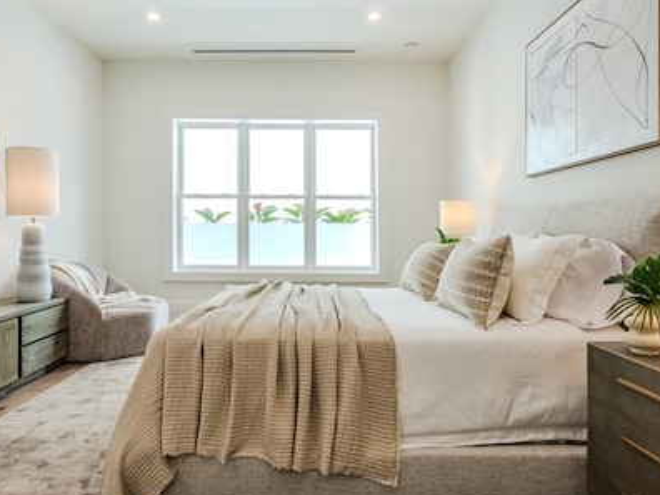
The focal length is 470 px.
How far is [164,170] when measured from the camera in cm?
489

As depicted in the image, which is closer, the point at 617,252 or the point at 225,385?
the point at 225,385

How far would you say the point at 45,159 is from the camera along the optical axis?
3119 millimetres

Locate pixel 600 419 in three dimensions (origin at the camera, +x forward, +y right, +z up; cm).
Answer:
(161, 85, -55)

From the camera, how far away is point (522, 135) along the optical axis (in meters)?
3.45

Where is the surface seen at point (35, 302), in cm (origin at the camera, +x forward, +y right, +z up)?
(310, -209, -39)

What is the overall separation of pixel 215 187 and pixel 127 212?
995mm

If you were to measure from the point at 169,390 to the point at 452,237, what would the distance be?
3057mm

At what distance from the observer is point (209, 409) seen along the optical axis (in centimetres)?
160

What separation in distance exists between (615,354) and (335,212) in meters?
3.83

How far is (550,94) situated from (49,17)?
3926 mm

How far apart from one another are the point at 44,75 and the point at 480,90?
147 inches

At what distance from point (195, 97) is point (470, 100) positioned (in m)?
2.75

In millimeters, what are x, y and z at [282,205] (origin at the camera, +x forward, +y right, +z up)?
(5169, -554, 464)

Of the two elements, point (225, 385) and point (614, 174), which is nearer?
point (225, 385)

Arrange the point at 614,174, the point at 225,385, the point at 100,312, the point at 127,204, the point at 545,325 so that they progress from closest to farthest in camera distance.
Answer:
the point at 225,385 < the point at 545,325 < the point at 614,174 < the point at 100,312 < the point at 127,204

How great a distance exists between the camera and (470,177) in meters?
4.51

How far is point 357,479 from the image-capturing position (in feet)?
5.48

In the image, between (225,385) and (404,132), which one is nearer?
(225,385)

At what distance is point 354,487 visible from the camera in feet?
5.49

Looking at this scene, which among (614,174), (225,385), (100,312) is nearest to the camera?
(225,385)

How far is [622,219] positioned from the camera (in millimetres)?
2145

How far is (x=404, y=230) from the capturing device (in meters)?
5.13
